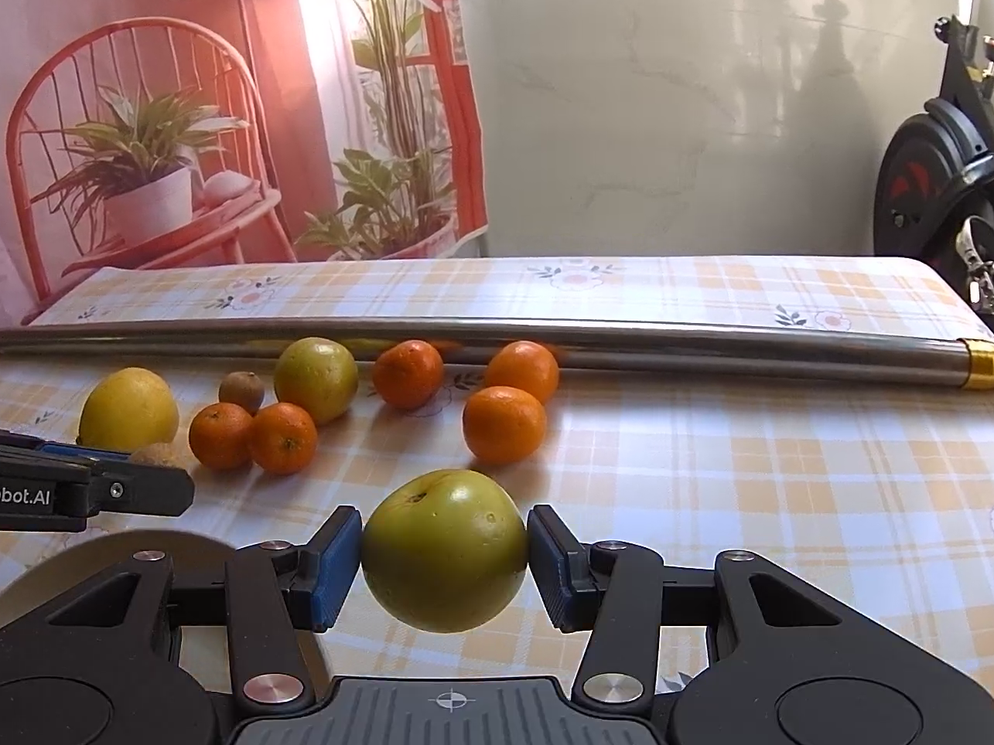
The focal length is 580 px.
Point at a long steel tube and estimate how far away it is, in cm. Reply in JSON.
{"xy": [718, 351], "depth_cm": 28.5}
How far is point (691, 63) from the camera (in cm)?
107.4
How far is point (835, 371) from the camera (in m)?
0.266
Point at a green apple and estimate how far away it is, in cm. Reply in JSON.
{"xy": [442, 553], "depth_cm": 12.5}
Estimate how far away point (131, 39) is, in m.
0.618
